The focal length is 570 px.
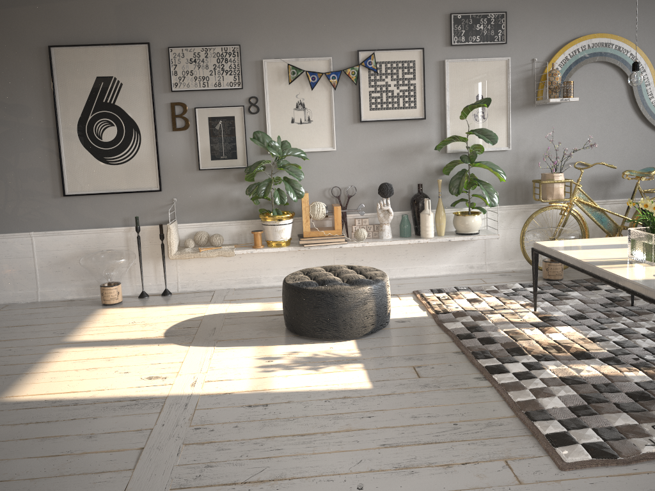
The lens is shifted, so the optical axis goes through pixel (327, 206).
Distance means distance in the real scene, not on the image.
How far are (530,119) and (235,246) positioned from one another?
2.82m

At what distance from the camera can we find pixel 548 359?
3061 mm

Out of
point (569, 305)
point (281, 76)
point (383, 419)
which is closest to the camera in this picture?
point (383, 419)

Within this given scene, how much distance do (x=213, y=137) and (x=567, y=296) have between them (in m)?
3.08

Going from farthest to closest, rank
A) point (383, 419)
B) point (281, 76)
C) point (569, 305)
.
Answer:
1. point (281, 76)
2. point (569, 305)
3. point (383, 419)

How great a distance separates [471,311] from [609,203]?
2.12m

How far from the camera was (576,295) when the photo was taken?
4.21 metres

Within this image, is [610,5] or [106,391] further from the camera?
[610,5]

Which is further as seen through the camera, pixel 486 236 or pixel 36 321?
pixel 486 236

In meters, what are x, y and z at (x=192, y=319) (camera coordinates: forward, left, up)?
(4.13, 0.98, -0.82)

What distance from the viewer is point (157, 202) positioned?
15.9ft

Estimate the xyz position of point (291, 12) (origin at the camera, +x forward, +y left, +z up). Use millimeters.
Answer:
(4753, 304, 1633)

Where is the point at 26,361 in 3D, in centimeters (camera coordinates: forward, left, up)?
(345, 183, -94)

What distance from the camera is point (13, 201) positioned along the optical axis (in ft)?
15.6

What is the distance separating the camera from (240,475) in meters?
2.16

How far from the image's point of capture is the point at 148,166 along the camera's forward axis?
15.7 feet

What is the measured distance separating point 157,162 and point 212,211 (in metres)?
0.62

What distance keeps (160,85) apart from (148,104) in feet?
0.60

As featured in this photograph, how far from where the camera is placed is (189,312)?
4289 millimetres

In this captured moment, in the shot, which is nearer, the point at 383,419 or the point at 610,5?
the point at 383,419

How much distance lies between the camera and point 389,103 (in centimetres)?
489

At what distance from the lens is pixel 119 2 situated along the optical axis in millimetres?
4641

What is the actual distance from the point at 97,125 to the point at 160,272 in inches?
53.1
